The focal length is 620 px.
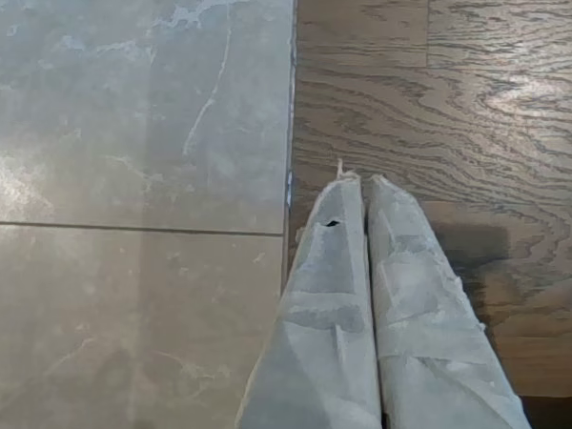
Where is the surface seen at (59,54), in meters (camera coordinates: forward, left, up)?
(0.619, 0.224, 0.159)

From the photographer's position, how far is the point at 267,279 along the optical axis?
60.1 cm

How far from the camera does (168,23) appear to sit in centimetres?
61.5

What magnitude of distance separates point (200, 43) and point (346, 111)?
0.524 feet

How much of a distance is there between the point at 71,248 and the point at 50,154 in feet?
0.314

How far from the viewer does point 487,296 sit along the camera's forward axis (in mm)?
589

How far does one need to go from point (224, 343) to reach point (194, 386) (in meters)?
0.051

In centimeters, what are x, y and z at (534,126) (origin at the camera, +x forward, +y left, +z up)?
(58.8, -24.5, 8.6)

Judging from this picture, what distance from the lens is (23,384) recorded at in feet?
2.009

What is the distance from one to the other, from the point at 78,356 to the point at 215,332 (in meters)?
0.139

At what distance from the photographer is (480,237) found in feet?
1.937

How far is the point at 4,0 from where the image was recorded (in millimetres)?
625

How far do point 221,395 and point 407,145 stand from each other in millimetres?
306

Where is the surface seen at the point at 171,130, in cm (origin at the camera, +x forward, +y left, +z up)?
(61.0, 11.1, 8.3)

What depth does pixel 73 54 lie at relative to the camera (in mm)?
619

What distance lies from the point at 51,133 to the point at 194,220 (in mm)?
169

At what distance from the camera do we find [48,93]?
2.029ft

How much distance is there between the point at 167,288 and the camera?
23.77 inches
